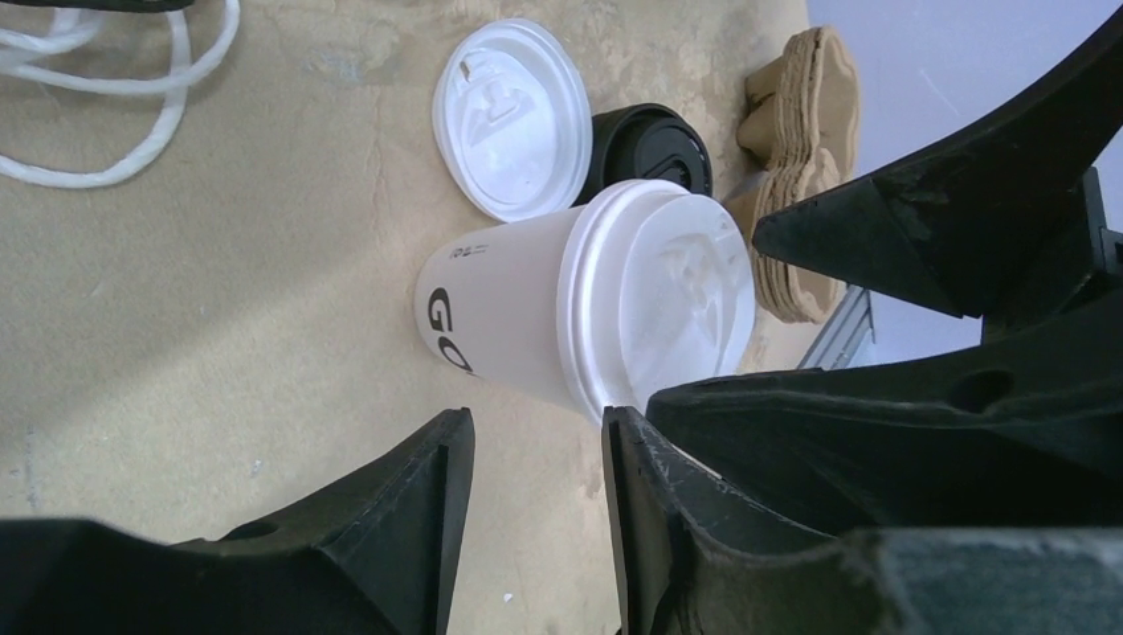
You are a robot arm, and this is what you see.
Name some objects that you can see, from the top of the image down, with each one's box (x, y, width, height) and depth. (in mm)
- white plastic lid: [433, 19, 159, 203]; 272 mm
- black plastic lid: [576, 103, 136, 102]; 295 mm
- white plastic lid: [558, 180, 197, 242]; 175 mm
- white paper cup: [415, 180, 340, 245]; 166 mm

